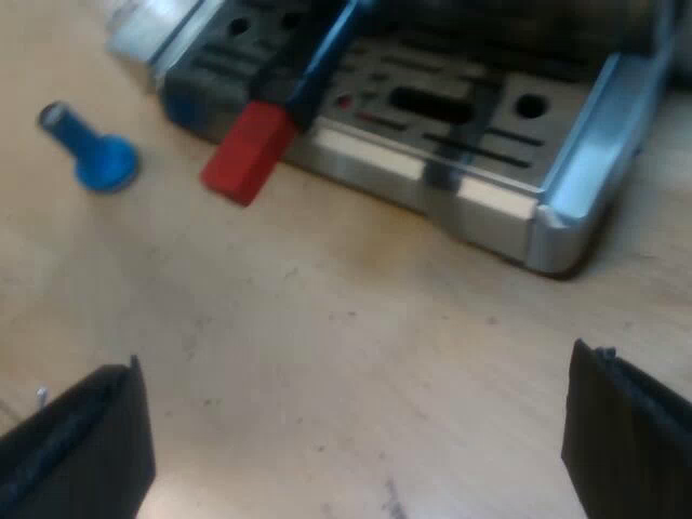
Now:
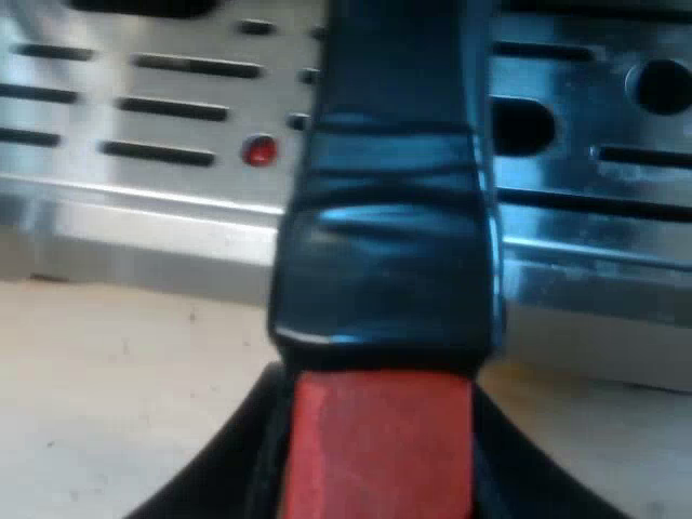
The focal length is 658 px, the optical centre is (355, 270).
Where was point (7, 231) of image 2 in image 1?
[238, 113]
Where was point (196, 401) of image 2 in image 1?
[295, 220]
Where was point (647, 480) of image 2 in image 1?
[492, 305]
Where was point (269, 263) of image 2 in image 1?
[338, 147]
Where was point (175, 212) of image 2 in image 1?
hidden
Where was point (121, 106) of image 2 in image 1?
hidden
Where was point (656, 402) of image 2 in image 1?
[514, 272]
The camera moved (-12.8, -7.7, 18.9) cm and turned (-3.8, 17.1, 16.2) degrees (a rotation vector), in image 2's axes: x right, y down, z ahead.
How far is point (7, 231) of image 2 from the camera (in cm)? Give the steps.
Match in image 1: (238, 113)
Lens distortion: small
Without the rotation = (238, 113) rotated by (3.8, -17.1, -16.2) degrees = (-38, 120)
Parallax in y = 120 - 231 = -111 px
Pixels from centre = 120 - 270 = -150 px
Depth = (focal length * move down - pixels from centre * move ahead) / parallax = (658 * (-7.7) - (-150) * 18.9) / (-111) = (-5066.6 - (-2835)) / (-111) = -2231.6 / (-111) = 20.1 cm
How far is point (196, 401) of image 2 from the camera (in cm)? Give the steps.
Match in image 1: (295, 220)
Lens distortion: small
Without the rotation = (295, 220) rotated by (3.8, -17.1, -16.2) degrees = (67, 220)
Parallax in y = 220 - 401 = -181 px
Pixels from centre = 220 - 270 = -50 px
Depth = (focal length * move down - pixels from centre * move ahead) / parallax = (658 * (-7.7) - (-50) * 18.9) / (-181) = (-5066.6 - (-945)) / (-181) = -4121.6 / (-181) = 22.8 cm
